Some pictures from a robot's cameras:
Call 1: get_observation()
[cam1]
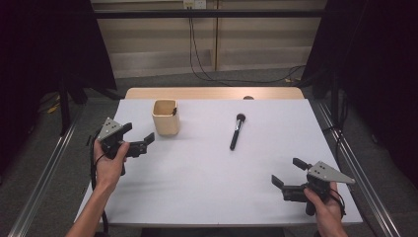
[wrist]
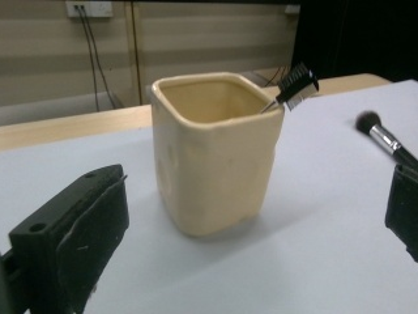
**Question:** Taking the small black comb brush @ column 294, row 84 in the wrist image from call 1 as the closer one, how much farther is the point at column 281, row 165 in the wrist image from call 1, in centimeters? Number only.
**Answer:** 13.7

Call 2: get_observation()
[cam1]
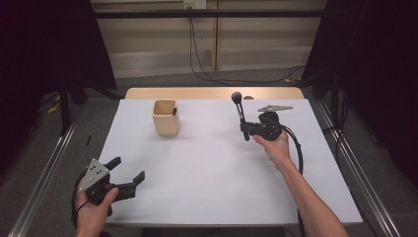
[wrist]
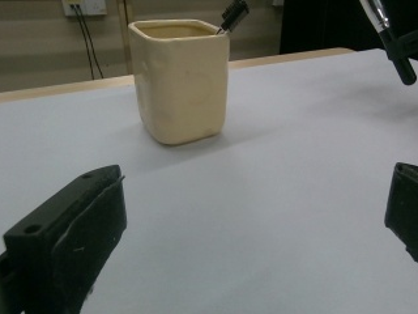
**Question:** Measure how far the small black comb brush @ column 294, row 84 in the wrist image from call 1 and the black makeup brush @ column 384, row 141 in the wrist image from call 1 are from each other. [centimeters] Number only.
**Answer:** 24.4

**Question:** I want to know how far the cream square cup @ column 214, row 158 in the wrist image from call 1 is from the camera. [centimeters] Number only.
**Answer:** 18.3

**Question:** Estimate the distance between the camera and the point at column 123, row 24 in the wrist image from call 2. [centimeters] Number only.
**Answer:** 137.3

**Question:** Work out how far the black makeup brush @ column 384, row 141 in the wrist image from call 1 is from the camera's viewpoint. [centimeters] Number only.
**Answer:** 35.4

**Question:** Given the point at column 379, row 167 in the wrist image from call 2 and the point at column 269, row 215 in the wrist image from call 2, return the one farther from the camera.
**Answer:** point at column 379, row 167 in the wrist image from call 2

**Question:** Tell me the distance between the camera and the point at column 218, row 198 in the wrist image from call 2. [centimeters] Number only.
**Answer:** 24.0

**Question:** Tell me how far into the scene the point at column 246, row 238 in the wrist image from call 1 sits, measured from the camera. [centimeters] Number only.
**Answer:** 23.7

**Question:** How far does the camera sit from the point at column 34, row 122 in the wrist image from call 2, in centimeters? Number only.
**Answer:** 33.9

